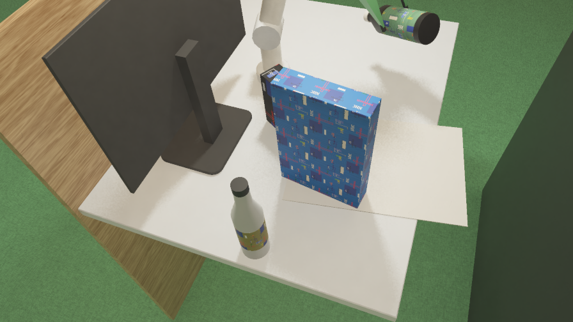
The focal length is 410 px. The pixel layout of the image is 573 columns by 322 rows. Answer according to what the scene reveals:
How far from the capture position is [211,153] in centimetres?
101.9

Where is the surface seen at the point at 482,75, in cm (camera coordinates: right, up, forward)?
(109.6, 47.7, 231.2)

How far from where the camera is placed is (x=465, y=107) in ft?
7.129

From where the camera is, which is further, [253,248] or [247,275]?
[247,275]

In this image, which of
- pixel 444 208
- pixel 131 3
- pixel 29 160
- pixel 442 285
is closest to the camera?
pixel 131 3

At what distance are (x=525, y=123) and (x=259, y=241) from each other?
1130 mm

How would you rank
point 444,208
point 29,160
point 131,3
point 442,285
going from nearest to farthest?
point 131,3 → point 29,160 → point 444,208 → point 442,285

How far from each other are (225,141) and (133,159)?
28.7 cm

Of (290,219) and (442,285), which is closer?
(290,219)

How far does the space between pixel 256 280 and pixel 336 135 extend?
3.541 feet

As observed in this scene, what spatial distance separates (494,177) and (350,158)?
117.2 centimetres

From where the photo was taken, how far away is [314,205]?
0.921 meters

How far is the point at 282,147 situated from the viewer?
0.878 metres

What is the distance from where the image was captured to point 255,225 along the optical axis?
748mm

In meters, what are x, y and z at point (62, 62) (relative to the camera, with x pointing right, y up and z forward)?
(-0.315, 0.138, 0.582)

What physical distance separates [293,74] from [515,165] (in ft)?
3.418

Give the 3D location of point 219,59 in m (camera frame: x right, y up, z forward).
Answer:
(-0.164, 0.248, 1.013)

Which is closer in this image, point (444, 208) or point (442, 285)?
point (444, 208)

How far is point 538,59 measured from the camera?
93.14 inches

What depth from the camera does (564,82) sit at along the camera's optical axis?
3.785 feet

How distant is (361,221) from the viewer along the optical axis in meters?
0.889

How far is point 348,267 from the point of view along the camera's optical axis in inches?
32.61

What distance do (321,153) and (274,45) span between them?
380 mm
